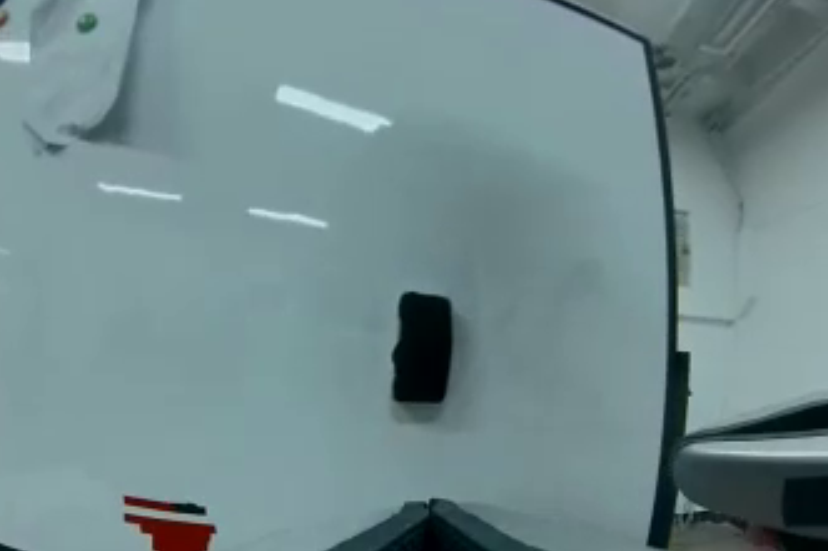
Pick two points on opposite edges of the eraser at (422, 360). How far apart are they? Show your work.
Physical size ≈ 11.8 cm
Endpoints: (422, 292), (422, 407)
Size in pixels = 407 − 292 = 115 px
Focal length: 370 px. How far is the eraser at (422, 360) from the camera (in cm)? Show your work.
Distance from the camera = focal length × physical size / size in pixels = 370 × 11.8 / 115 = 38.0 cm
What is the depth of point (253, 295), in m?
0.374
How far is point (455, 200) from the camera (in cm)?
43.2
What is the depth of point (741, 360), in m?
2.139
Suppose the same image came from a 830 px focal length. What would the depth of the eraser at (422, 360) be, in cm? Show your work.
Distance from the camera = focal length × physical size / size in pixels = 830 × 11.8 / 115 = 85.2 cm
